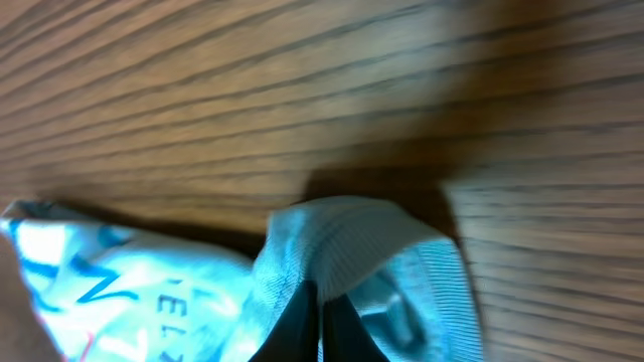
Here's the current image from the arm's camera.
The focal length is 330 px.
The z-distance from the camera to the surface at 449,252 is 10.3 cm.
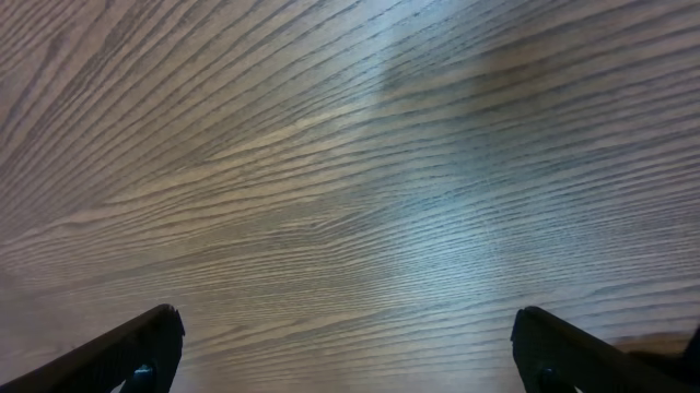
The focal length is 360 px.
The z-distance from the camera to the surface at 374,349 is 31.2 cm.
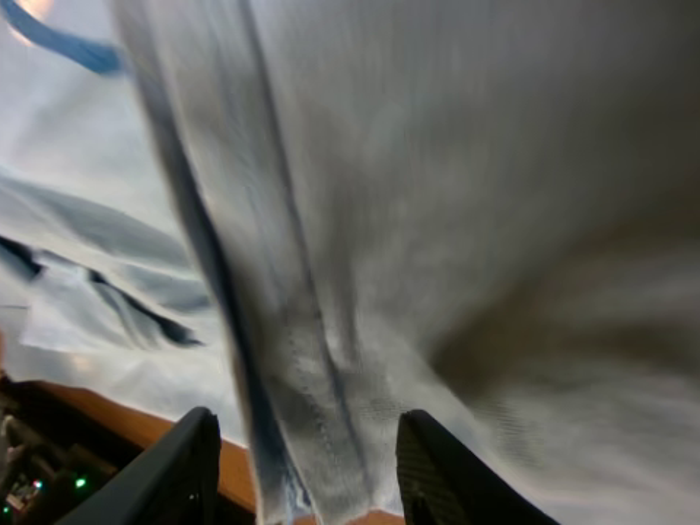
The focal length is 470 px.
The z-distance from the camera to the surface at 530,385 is 9.7 cm.
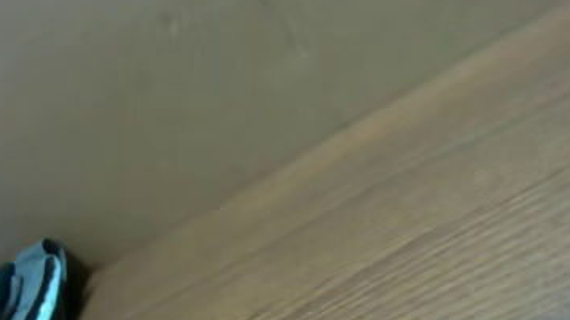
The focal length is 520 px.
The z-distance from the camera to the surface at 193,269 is 59.5 cm.
